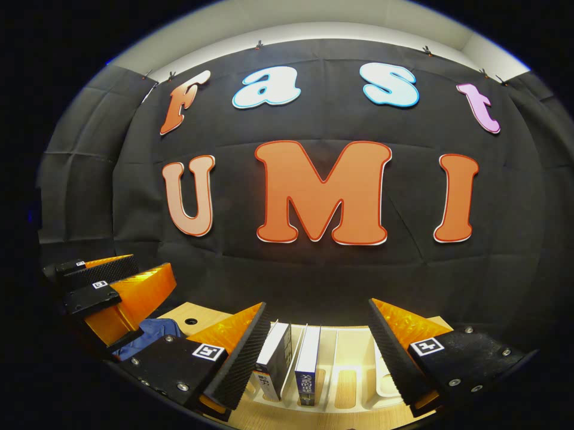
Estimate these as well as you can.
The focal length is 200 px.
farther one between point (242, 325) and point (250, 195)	point (250, 195)
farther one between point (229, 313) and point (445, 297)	point (229, 313)
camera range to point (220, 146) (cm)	54
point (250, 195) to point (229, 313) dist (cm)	55
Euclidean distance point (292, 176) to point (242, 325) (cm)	42
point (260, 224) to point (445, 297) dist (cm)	70
